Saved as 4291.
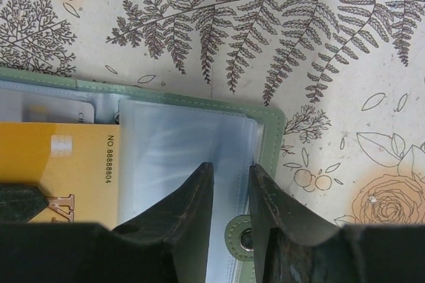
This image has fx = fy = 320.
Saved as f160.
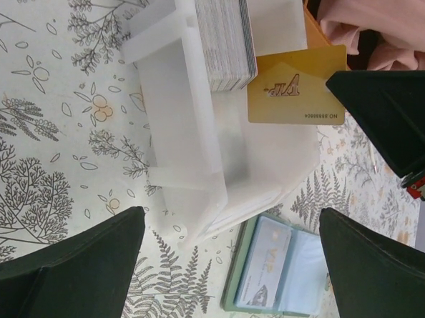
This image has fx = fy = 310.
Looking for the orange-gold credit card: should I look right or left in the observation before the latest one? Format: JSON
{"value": "left"}

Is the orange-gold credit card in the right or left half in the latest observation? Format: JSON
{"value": "right"}

